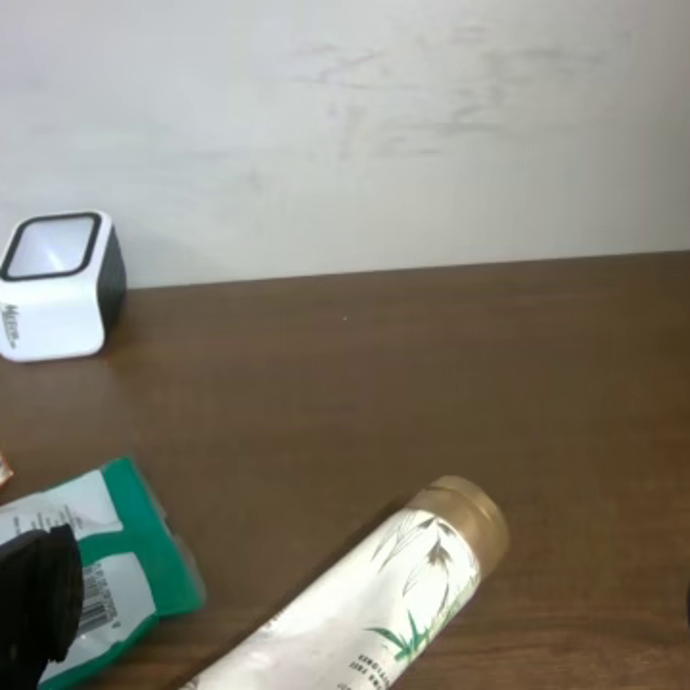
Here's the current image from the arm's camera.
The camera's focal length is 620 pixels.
<question>sideways offset the green package seen at (x=140, y=575) vs gripper
[inches] Format: JSON Use signs: + is right.</question>
<answer>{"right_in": -4.2}</answer>
<question>Please say distance from gripper finger tip until the tube seen at (x=367, y=616). [inches] Format: JSON</question>
<answer>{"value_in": 6.1}</answer>
<question>Camera distance of the green package seen at (x=140, y=575)? [inches] Format: JSON</question>
<answer>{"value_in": 11.4}</answer>
